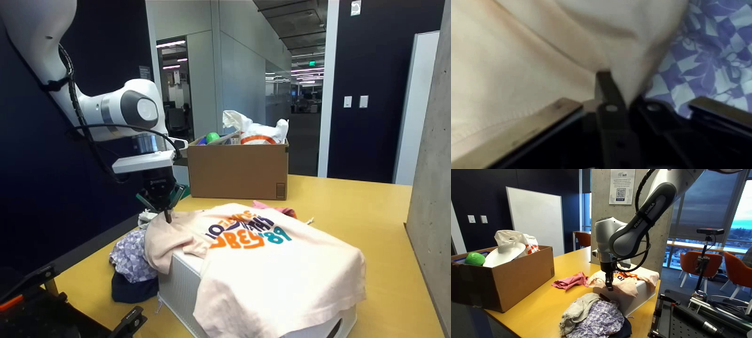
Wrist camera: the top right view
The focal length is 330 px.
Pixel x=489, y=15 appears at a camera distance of 169 mm.
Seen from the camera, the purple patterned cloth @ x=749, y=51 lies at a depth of 251 mm.
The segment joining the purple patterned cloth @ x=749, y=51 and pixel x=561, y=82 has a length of 150 mm.
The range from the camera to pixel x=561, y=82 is 173 mm.
